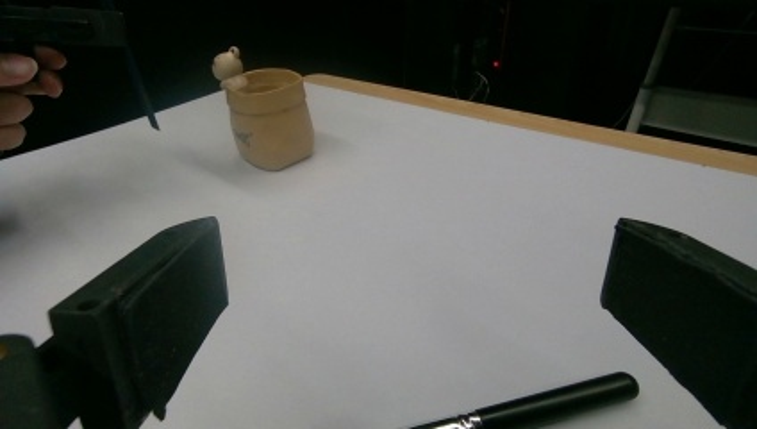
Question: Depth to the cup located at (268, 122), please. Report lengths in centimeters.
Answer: About 34.2 cm.

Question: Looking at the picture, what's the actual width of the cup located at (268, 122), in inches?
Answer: Roughly 2.8 in.

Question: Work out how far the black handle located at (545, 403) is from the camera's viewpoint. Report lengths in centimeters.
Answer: Somewhere near 15.9 cm.

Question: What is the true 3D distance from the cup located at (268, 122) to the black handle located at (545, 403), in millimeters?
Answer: They're about 294 mm apart.

